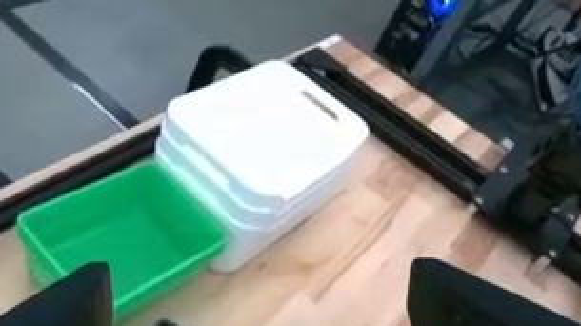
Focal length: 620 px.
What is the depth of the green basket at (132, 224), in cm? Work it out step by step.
Actual span ≈ 16.3 cm
Edge pixels: (34, 281), (204, 210)
Apparent span = sqrt((204 - 34)^2 + (281 - 210)^2) = 184 px
Distance from the camera = focal length * actual span / apparent span = 620 * 16.3 / 184 = 54.9 cm
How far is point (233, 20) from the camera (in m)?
2.707
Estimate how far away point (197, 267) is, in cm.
54.7
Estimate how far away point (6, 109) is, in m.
1.890
